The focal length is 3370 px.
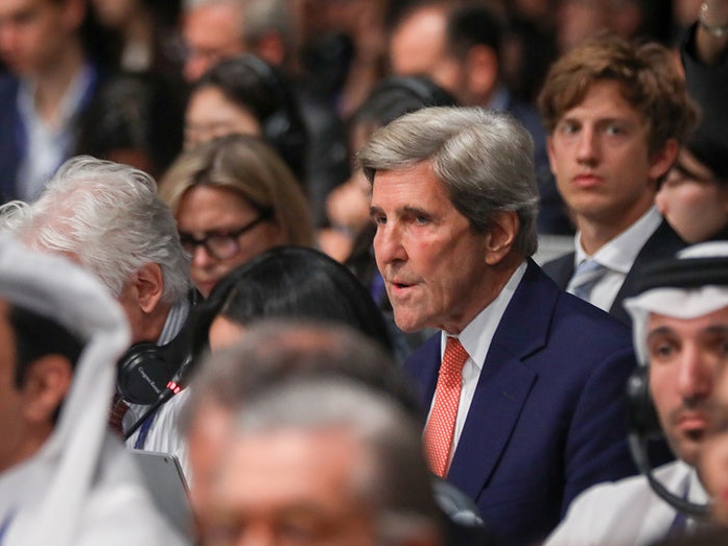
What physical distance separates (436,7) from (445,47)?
24.2 inches

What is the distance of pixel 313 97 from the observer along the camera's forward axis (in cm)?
1616

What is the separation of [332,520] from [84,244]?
391 centimetres

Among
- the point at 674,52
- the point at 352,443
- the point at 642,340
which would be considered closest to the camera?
the point at 352,443

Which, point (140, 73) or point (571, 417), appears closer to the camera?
point (571, 417)

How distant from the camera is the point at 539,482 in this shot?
23.9 feet

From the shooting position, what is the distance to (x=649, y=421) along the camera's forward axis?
6.21m

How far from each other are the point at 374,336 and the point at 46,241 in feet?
5.55

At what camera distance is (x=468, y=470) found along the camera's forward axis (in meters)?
7.47

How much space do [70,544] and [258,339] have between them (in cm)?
67

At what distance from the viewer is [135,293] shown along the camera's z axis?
8.40 m

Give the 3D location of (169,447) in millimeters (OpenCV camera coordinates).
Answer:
(-444, 399, 7690)

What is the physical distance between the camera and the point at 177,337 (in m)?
8.24

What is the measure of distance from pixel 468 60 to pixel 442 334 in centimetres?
563

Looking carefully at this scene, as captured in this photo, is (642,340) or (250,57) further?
(250,57)

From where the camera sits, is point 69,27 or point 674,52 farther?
point 69,27

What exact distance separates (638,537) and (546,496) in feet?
3.85

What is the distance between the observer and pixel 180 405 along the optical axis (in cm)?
765

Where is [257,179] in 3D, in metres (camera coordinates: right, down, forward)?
(-0.32, -0.28, 9.98)

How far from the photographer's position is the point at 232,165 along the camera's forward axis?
998 centimetres

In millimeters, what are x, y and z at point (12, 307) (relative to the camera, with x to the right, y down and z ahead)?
(-603, 59, 5760)

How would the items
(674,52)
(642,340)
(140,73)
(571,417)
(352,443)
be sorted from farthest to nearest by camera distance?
(140,73) → (674,52) → (571,417) → (642,340) → (352,443)

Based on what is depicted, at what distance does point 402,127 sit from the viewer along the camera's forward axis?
8.06 m
